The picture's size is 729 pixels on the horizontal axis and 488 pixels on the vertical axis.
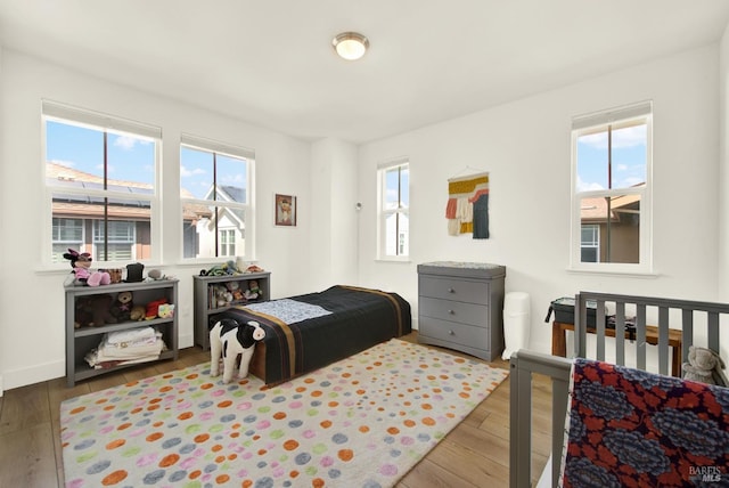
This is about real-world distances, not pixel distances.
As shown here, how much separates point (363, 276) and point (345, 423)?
2.86 m

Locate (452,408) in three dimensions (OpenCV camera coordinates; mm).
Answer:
(594, 1108, 2117)

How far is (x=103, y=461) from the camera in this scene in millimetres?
1617

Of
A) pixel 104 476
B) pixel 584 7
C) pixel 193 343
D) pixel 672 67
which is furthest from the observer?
pixel 193 343

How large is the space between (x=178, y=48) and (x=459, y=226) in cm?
310

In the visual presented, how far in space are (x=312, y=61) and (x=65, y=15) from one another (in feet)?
5.26

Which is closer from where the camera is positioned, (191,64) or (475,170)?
(191,64)

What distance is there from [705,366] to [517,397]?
150 centimetres

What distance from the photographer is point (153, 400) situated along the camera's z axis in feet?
7.27

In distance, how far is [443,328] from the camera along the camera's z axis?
3270 mm

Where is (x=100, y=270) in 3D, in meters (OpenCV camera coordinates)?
(-2.31, 0.23, 2.76)

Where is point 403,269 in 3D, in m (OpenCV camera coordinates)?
(0.53, 0.35, 4.24)

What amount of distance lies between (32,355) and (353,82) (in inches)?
139

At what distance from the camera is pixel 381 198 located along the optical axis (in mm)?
4551

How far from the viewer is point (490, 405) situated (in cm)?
218

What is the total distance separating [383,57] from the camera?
2.48 m

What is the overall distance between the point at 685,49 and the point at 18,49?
5117 millimetres

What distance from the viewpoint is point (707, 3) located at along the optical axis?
1922 millimetres

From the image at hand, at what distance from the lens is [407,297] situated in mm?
4199

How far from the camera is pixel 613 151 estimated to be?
2.78m

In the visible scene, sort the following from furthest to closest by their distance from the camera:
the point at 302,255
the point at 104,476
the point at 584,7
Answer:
the point at 302,255
the point at 584,7
the point at 104,476

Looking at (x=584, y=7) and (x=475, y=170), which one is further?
(x=475, y=170)

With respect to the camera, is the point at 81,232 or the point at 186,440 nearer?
the point at 186,440
